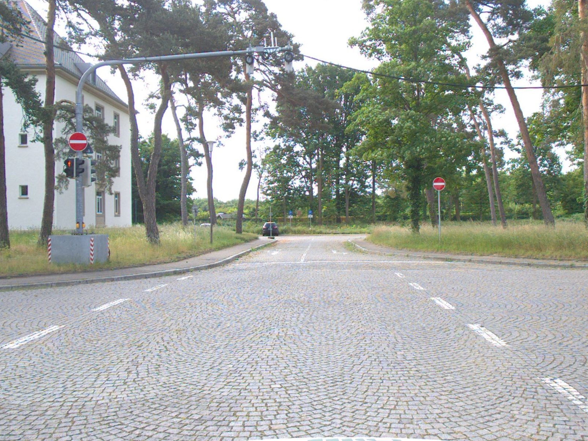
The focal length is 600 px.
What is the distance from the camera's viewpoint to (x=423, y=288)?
13321 millimetres

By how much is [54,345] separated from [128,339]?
2.93ft

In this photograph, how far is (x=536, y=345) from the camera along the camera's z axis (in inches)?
283

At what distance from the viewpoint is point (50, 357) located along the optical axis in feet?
23.2

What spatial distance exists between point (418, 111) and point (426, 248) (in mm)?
8170

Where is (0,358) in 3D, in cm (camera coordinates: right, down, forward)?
(-343, 153, 715)

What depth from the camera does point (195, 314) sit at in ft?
33.2

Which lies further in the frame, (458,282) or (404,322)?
(458,282)

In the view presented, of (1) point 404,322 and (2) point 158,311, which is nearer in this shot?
(1) point 404,322

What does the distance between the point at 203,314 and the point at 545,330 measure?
17.4 feet

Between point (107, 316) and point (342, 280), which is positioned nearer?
point (107, 316)

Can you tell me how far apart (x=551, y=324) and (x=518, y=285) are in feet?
17.8

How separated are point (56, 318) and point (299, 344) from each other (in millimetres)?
4790

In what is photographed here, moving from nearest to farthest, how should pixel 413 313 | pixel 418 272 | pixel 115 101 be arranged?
pixel 413 313 → pixel 418 272 → pixel 115 101

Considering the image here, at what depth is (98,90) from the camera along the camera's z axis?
4980 cm

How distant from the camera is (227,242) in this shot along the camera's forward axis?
35.3 metres

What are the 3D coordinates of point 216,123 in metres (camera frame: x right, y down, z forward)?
(-6.81, -8.14, 52.74)

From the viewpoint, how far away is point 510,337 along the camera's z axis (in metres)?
7.67

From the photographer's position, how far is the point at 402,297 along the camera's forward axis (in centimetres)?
1162

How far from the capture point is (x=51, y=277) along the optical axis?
57.6ft

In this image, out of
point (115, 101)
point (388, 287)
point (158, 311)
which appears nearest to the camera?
point (158, 311)

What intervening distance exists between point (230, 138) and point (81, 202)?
13763 mm

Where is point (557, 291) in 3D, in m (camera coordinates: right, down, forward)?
(5.56, 1.43, 12.32)
